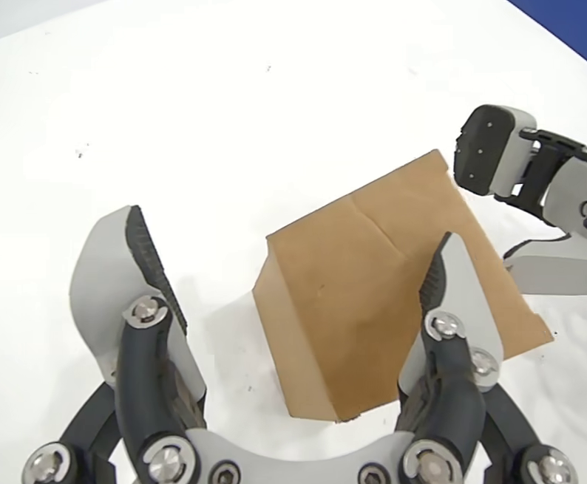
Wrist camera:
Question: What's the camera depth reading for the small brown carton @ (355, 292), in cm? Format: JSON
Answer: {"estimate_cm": 13.1}

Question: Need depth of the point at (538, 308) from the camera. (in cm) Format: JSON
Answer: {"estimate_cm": 27.5}

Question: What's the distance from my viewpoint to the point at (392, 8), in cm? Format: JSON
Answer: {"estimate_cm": 41.5}

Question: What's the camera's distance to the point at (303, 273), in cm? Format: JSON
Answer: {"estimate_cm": 14.0}

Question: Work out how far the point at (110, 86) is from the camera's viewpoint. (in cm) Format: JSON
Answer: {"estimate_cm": 27.1}

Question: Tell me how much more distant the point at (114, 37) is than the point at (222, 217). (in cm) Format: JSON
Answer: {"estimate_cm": 4.8}

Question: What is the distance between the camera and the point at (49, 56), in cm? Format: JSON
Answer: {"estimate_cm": 27.0}

